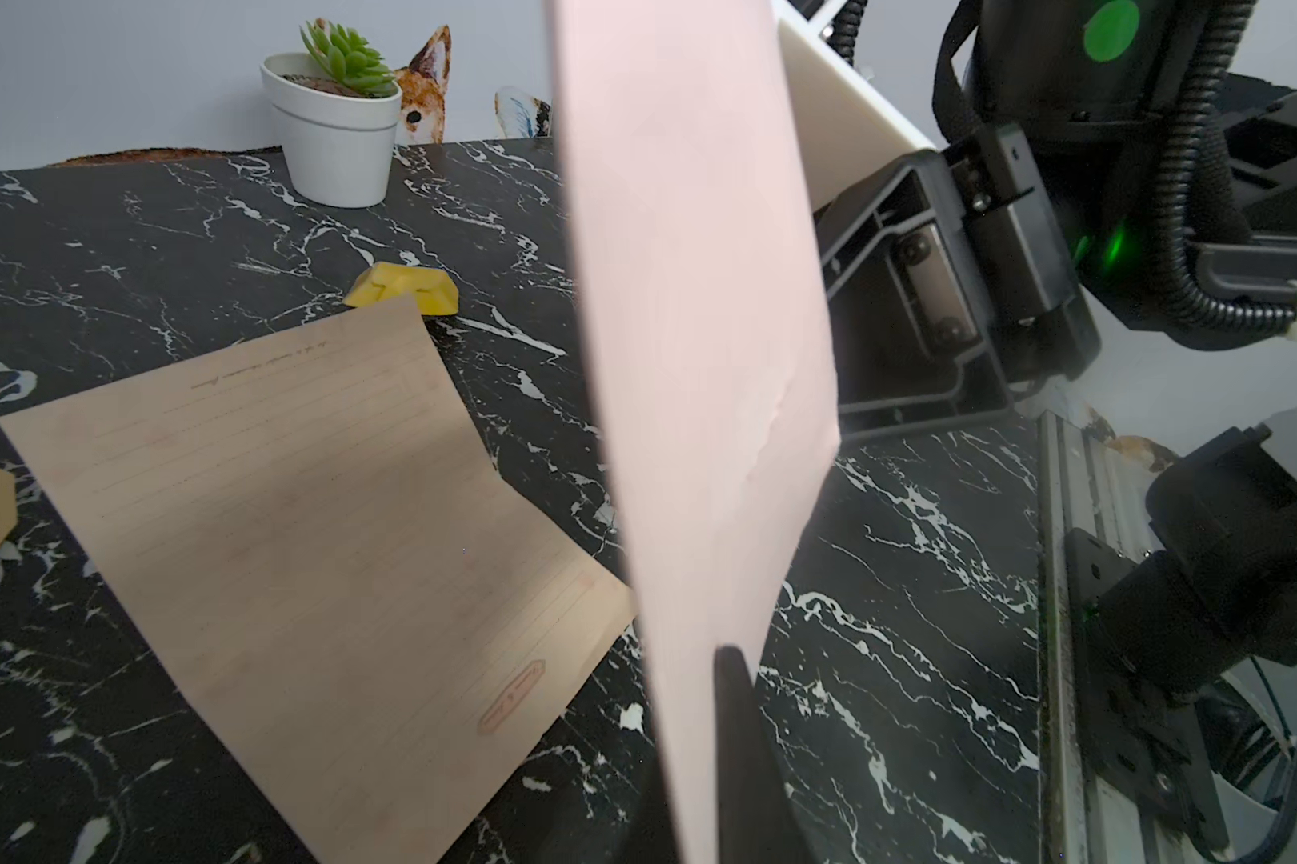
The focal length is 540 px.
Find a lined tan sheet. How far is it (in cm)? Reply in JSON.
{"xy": [372, 614], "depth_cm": 22.6}
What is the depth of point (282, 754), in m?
0.184
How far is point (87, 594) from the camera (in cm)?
20.0
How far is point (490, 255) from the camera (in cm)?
46.3
